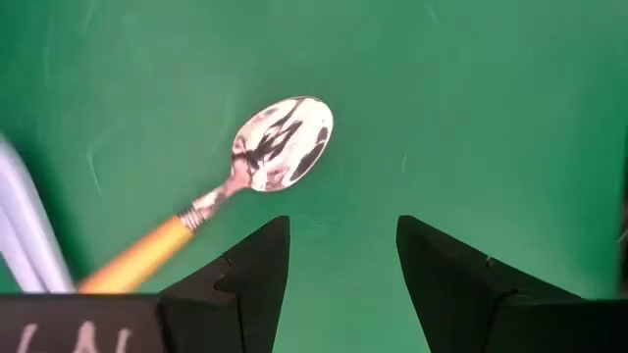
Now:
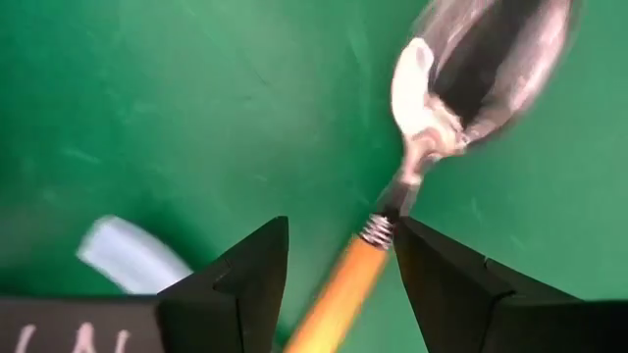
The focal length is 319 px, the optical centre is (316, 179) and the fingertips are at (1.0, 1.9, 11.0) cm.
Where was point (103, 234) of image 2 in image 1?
out of view
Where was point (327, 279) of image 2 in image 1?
[139, 239]
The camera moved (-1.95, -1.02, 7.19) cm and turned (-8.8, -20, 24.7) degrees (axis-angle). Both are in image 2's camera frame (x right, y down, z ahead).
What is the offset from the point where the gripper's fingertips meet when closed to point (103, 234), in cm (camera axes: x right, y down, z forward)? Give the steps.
Same point in image 1: out of view, so can't triangulate
Depth by eye: about 11.3 cm
Right of the camera: about -7.7 cm
Down from the camera: about 2.0 cm
From the fingertips = (right, down, depth) - fingertips = (-7.7, 2.0, 11.3) - (1.0, 1.9, 11.0) = (-8.7, 0.1, 0.3) cm
Between the fingers? no
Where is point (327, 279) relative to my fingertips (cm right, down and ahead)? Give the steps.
Same point in image 1: (139, 239)
Lens distortion: small
Corrected for the turn = (139, 239) rotated by (8.8, 20, -24.7) degrees = (290, 224)
Parallax in y = 224 - 279 = -55 px
Pixels from centre = 224 - 179 = 45 px
Depth = (focal length * move down - pixels from centre * move ahead) / parallax = (319 * (-1.02) - 45 * 7.19) / (-55) = (-325.38 - 323.55) / (-55) = -648.93 / (-55) = 11.8 cm
Right of the camera = (x - centre x) * depth / focal length = (327 - 316) * 11.8 / 319 = 0.4 cm
Down from the camera = (y - centre y) * depth / focal length = (279 - 179) * 11.8 / 319 = 3.7 cm
From the fingertips = (right, down, depth) - fingertips = (0.4, 3.7, 11.8) - (1.0, 1.9, 11.0) = (-0.6, 1.8, 0.8) cm
Between the fingers? no
